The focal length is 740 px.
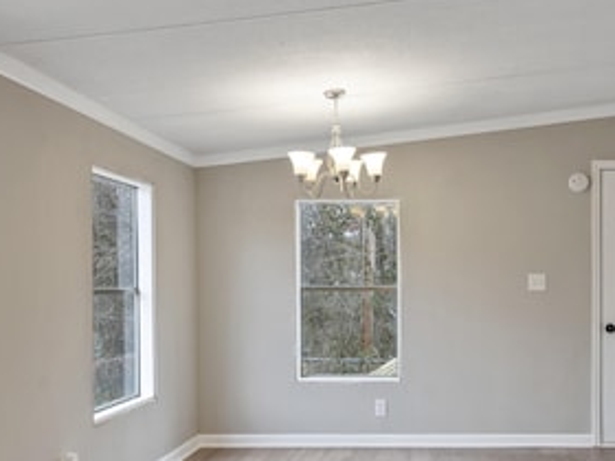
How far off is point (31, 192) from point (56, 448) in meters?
1.22

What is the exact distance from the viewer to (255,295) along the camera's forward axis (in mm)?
5682

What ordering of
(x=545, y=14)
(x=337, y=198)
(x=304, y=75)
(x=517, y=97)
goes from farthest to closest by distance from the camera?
(x=337, y=198) → (x=517, y=97) → (x=304, y=75) → (x=545, y=14)

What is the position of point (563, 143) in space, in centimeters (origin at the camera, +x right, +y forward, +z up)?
(189, 532, 64)

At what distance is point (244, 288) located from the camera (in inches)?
225

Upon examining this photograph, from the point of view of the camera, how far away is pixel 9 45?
3289mm

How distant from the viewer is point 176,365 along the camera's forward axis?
5299 millimetres

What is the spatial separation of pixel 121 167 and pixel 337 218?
5.58 feet

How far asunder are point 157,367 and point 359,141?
2152 millimetres

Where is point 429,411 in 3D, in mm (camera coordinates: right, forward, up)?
(911, 5383, -1355)

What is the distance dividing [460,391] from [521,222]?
1338 mm

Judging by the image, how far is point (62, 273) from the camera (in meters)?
3.88

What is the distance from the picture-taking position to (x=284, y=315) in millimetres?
5633

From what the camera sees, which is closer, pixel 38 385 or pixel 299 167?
pixel 38 385

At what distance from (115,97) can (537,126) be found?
294 centimetres

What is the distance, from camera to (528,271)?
529cm

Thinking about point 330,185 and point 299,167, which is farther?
point 330,185

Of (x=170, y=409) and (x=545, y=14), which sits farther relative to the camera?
(x=170, y=409)

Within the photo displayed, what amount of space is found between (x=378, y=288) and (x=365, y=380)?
0.70 metres

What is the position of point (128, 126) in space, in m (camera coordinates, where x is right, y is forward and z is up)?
(-1.01, 4.63, 0.59)

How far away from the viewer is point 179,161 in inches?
216

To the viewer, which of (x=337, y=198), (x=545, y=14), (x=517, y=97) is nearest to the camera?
(x=545, y=14)

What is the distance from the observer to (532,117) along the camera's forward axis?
5.34m
